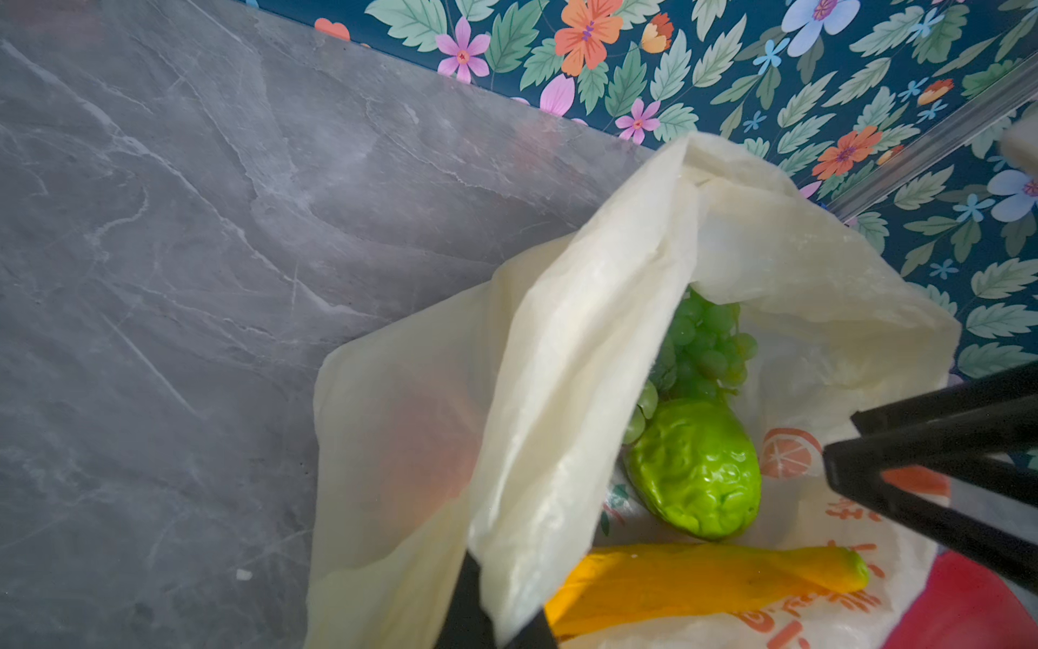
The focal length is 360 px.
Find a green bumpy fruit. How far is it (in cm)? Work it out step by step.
Location: (693, 471)
Edges: (668, 522), (735, 417)
Span in pixels = √((735 − 668)² + (522 − 417)²) = 125 px
Actual span ≈ 6.6 cm
Depth = focal length × actual span / span in pixels = 360 × 6.6 / 125 = 19.0 cm
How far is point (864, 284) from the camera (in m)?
0.183
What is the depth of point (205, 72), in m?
0.257
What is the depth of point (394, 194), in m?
0.269
